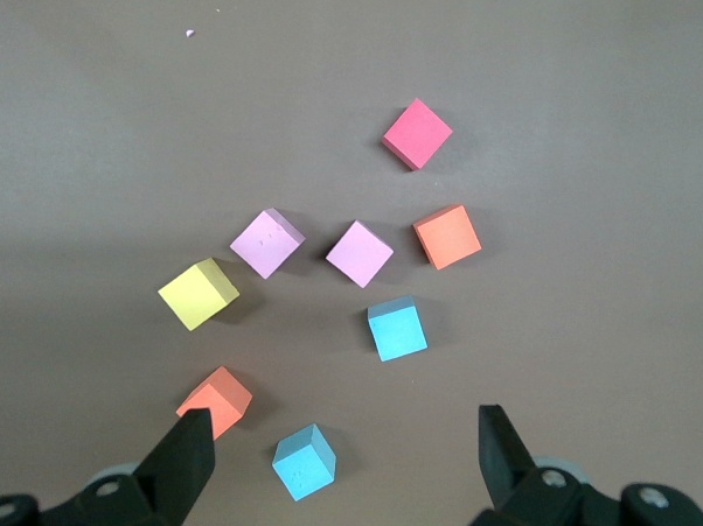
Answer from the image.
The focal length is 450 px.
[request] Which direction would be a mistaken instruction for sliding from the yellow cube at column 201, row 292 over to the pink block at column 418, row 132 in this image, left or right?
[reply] Left.
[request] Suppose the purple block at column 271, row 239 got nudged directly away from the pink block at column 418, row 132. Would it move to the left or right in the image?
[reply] Left.
